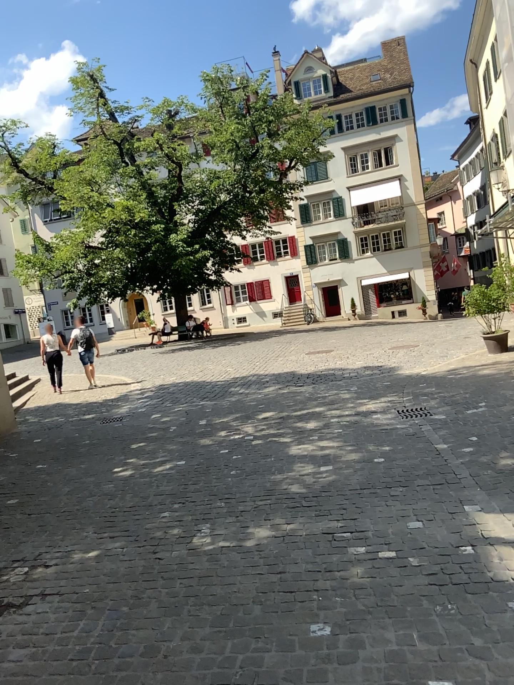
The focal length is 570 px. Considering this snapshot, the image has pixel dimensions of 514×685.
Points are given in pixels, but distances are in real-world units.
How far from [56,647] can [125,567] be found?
786 mm

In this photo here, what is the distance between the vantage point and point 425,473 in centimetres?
452

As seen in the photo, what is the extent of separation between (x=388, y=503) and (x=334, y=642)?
1.65m

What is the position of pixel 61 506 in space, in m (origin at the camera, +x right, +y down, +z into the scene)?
(-1.64, 1.38, 4.76)

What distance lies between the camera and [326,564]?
10.5 ft

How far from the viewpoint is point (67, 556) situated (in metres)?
3.72

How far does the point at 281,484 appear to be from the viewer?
4691 mm

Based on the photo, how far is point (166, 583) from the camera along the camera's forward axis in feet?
10.4

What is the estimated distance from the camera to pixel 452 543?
3.27 m

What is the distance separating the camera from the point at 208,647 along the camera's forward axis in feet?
8.36

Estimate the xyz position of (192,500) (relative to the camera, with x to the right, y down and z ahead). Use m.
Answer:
(-0.52, 1.28, 4.55)

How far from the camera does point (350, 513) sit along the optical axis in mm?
3891

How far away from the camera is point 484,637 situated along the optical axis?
2385 mm

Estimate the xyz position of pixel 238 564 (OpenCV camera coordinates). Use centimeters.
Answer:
(-11, 130, 331)
